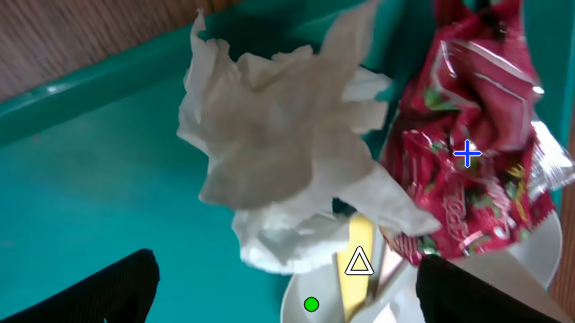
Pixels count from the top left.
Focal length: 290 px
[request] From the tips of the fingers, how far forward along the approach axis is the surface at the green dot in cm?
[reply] The surface at the green dot is 6.3 cm ahead.
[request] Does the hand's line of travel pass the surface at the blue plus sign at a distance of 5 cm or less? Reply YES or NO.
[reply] NO
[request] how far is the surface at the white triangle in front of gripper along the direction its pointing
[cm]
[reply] 6.0 cm from the fingertips.
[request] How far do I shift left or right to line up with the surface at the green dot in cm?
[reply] Roughly 1.6 cm right.
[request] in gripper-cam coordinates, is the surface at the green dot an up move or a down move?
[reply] Move down in the image.
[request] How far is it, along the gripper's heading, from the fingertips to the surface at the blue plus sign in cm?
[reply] 4.1 cm from the fingertips.
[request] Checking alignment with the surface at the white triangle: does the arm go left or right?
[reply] Right, no doubt.
